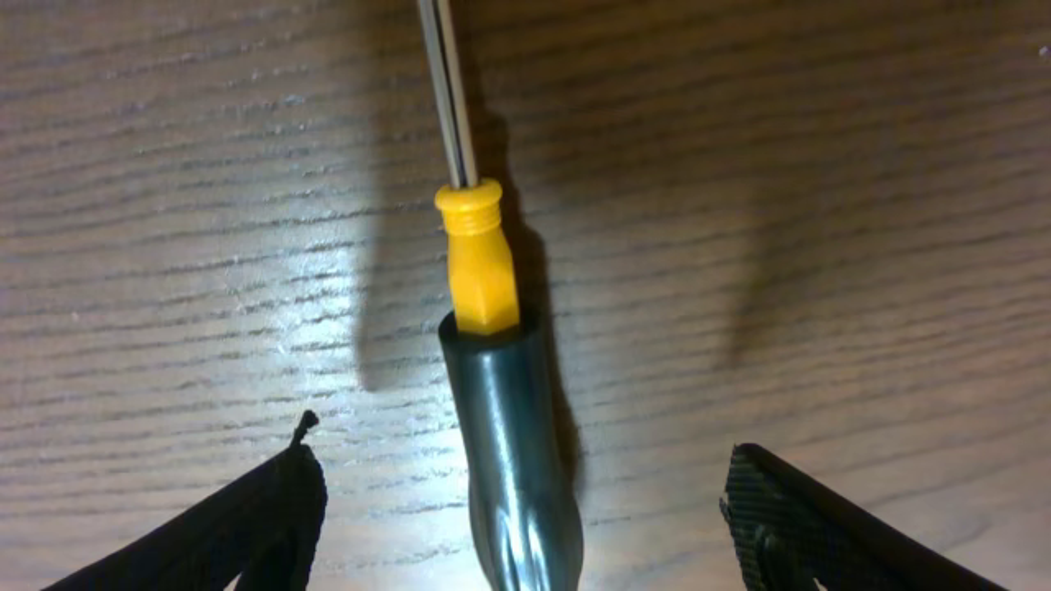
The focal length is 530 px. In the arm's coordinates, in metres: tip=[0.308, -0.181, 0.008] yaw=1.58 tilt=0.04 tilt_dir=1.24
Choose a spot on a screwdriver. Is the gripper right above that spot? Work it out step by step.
Screwdriver: pixel (527, 532)
Going straight down, the gripper lands at: (518, 470)
Offset right in the picture ≈ 0.002 m
Offset up in the picture ≈ -0.015 m
Picture right, in the arm's axes = (cos(yaw), sin(yaw)) = (cos(1.58), sin(1.58)) = (-0.009, 1.000)
Picture up, in the arm's axes = (-sin(yaw), cos(yaw)) = (-1.000, -0.009)
Move = offset right × picture right + offset up × picture up = 0.002 × (-0.009, 1.000) + (-0.015) × (-1.000, -0.009) = (0.015, 0.002) m
New position = tip + move = (0.308, -0.181) + (0.015, 0.002) = (0.323, -0.179) m
Length of the move = √(0.015² + 0.002²) = 0.015 m
Lined up (within 0.02 m)? 0.015 < 0.02, so yes
